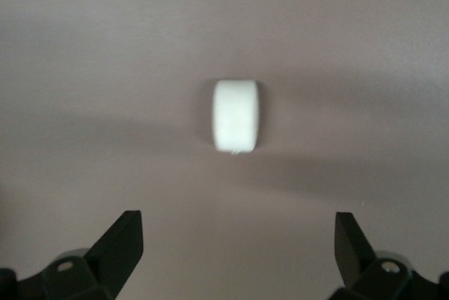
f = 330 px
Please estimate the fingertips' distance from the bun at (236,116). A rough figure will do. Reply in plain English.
Around 12 cm to the bun at (236,116).
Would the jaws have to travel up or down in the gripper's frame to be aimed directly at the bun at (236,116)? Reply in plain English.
Go up.
